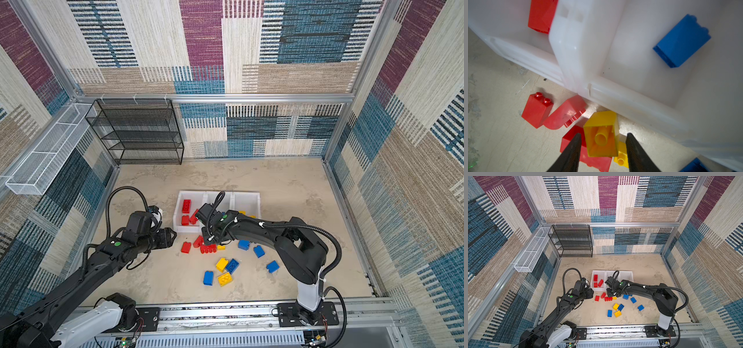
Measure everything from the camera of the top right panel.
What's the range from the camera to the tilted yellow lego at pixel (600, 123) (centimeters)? 10.3 cm
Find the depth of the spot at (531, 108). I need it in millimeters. 145 mm
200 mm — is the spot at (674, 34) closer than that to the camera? Yes
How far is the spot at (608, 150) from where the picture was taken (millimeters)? 101 mm
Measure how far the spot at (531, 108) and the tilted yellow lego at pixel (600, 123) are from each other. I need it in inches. 4.5 in
